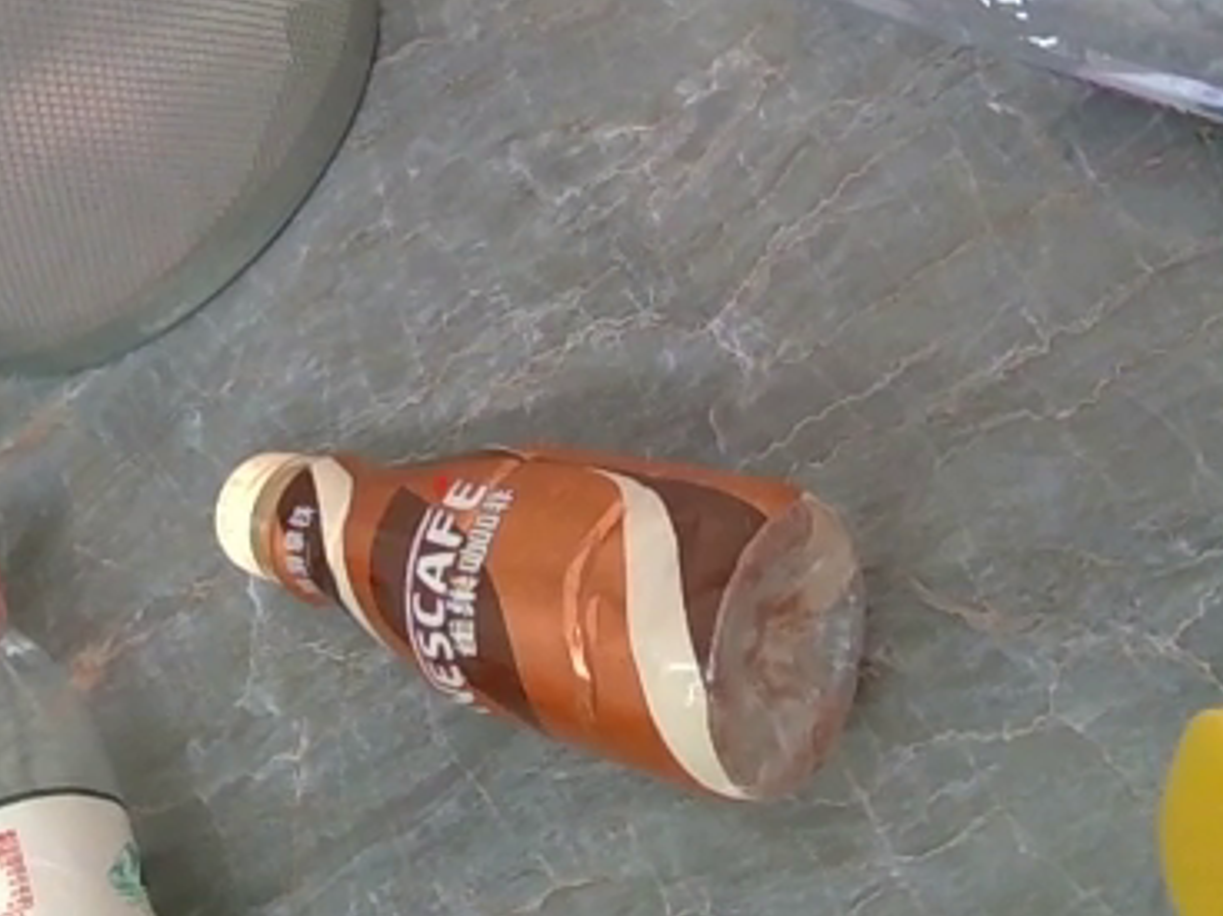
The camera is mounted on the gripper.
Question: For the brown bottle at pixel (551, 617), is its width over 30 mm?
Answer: yep

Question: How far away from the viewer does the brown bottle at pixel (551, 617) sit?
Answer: approximately 24.0 cm

